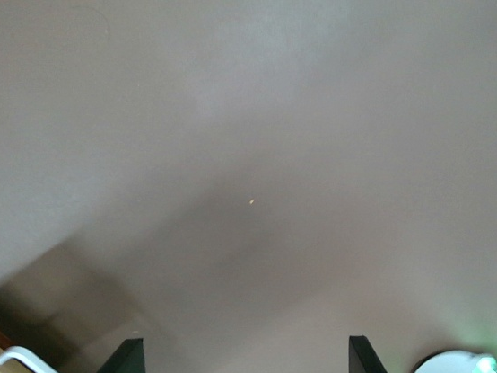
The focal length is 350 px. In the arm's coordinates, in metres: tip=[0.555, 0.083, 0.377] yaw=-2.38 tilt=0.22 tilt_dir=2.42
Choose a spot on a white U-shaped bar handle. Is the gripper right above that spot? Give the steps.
White U-shaped bar handle: pixel (23, 355)
Where the gripper would land: (254, 172)
Gap right in the picture ≈ -0.302 m
Gap up in the picture ≈ -0.201 m
Picture right, in the arm's axes = (cos(yaw), sin(yaw)) = (cos(-2.38), sin(-2.38)) = (-0.724, -0.690)
Picture up, in the arm's axes = (-sin(yaw), cos(yaw)) = (0.690, -0.724)
Move = gap right × picture right + gap up × picture up = -0.302 × (-0.724, -0.690) + (-0.201) × (0.690, -0.724) = (0.080, 0.354) m
Target = tip + move = (0.555, 0.083) + (0.080, 0.354) = (0.635, 0.437) m
Length of the move = √(0.080² + 0.354²) = 0.363 m
Lined up (within 0.02 m)? 0.363 ≥ 0.02, so no
